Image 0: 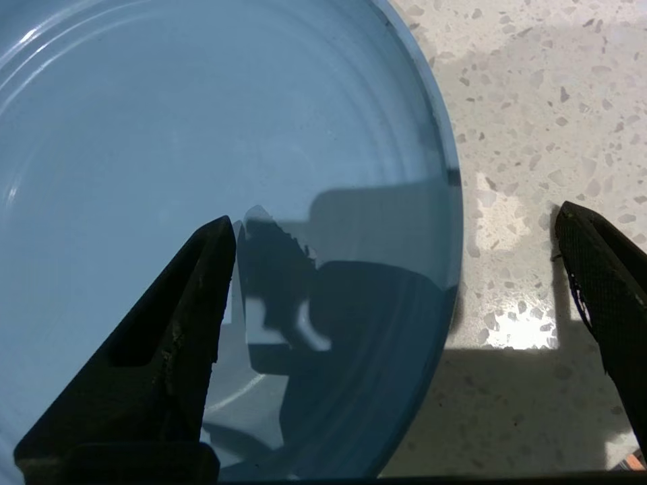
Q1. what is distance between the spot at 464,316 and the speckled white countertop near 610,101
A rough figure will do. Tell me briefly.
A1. Just about 9 cm.

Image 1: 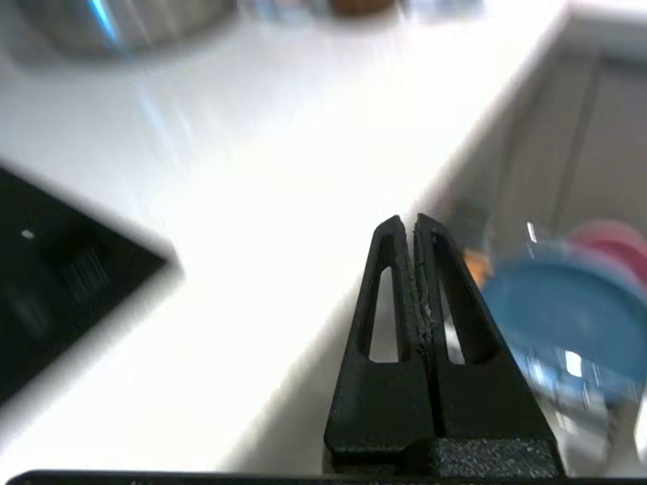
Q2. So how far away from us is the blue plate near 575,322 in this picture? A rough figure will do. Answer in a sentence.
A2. I'd say 46 cm.

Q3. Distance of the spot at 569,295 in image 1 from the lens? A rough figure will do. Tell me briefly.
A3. Close to 46 cm.

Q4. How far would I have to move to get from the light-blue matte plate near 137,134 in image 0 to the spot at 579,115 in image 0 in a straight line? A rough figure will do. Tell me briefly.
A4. About 15 cm apart.

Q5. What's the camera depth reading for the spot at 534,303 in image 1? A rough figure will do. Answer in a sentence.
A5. I'd say 48 cm.

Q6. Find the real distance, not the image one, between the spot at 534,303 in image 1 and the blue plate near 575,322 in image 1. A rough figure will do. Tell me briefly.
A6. approx 5 cm

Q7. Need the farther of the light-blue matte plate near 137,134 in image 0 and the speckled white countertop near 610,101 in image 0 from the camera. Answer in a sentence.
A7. The light-blue matte plate is the more distant one.

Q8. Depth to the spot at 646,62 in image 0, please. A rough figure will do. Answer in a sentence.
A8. The depth is 13 cm.

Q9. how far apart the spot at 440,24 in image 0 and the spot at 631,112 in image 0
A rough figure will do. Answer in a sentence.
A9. I'd say 7 cm.

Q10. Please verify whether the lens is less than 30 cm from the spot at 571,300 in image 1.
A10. No

